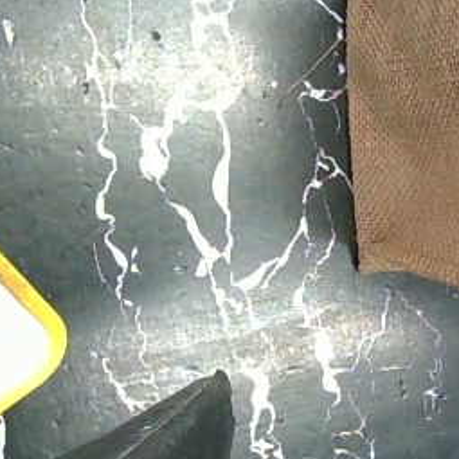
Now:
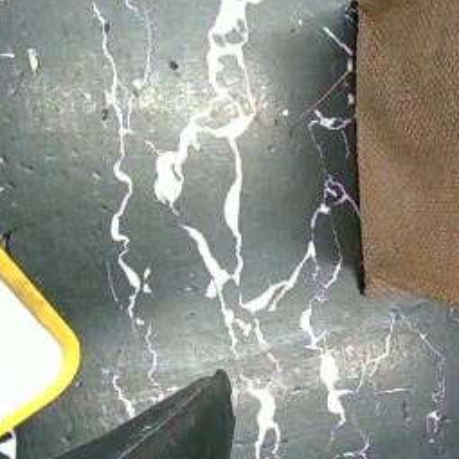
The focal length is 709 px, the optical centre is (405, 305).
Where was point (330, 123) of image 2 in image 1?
[320, 94]
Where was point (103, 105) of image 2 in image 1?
[84, 78]
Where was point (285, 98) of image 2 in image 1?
[273, 68]
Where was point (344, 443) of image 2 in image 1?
[340, 422]
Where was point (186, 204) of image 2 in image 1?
[173, 180]
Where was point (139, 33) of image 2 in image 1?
[119, 2]
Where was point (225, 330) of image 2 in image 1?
[217, 309]
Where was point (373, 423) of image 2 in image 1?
[370, 402]
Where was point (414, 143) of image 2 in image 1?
[408, 114]
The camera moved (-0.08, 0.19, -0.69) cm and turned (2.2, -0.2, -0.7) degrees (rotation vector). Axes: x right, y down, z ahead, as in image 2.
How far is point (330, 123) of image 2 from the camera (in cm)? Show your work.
Match in image 1: (320, 94)
Lens distortion: small
Corrected for the turn = (320, 94) rotated by (-2.2, 0.2, 0.7) degrees = (326, 122)
Disparity in x = 326 − 330 = -4 px, too small to triangulate
Estimated depth ≈ 31.6 cm
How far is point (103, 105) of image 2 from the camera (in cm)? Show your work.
Match in image 1: (84, 78)
Lens distortion: small
Corrected for the turn = (84, 78) rotated by (-2.2, 0.2, 0.7) degrees = (93, 104)
Disparity in x = 93 − 103 = -10 px
Pixels from centre = 93 − 405 = -312 px
Depth = (focal length × move right − pixels from centre × move ahead) ÷ disparity = (709 × (-0.08) − (-312) × (-0.69)) ÷ (-10) = (-56.72 − 215.28) ÷ (-10) = -272 ÷ (-10) = 27.2 cm
